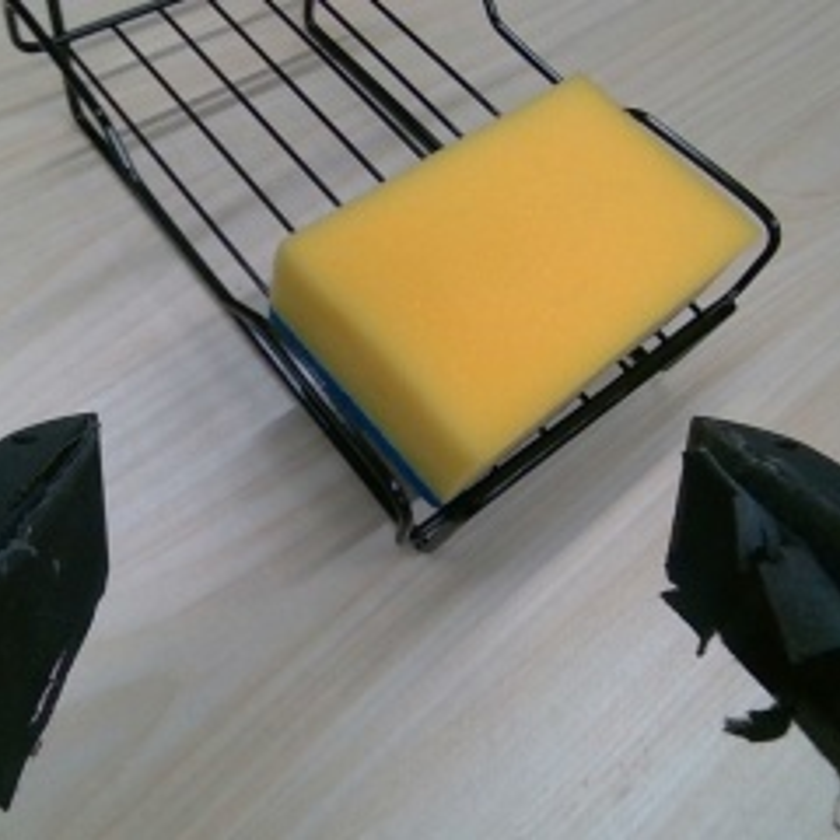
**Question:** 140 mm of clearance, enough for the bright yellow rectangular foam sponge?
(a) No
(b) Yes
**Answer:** (b) Yes

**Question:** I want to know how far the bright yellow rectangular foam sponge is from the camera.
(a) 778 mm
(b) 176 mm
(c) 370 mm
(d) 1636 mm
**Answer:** (b) 176 mm

